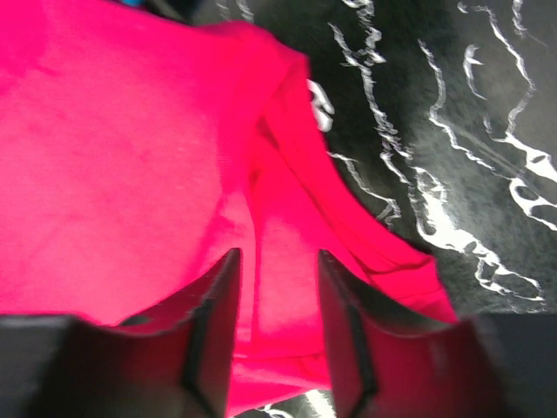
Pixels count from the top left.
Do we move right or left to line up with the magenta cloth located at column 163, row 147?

Left.

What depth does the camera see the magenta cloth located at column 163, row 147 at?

24.0 cm.

